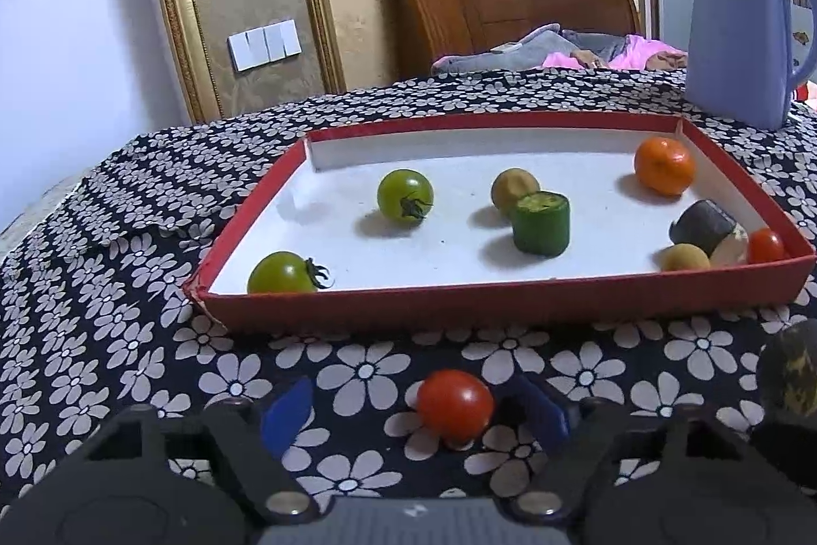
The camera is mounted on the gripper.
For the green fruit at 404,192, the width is 1.3 inches.
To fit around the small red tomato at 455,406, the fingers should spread 1.1 inches.
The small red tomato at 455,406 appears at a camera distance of 5.5 inches.
